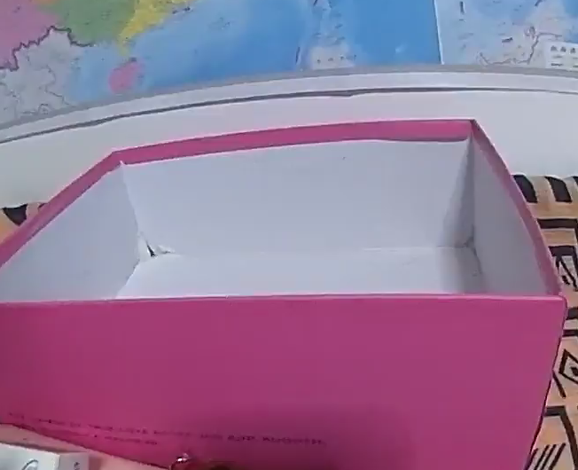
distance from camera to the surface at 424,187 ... 40.6 cm
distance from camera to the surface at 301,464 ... 23.0 cm
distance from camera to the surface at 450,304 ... 18.1 cm
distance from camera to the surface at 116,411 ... 23.6 cm
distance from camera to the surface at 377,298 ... 18.6 cm
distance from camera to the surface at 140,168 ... 44.0 cm
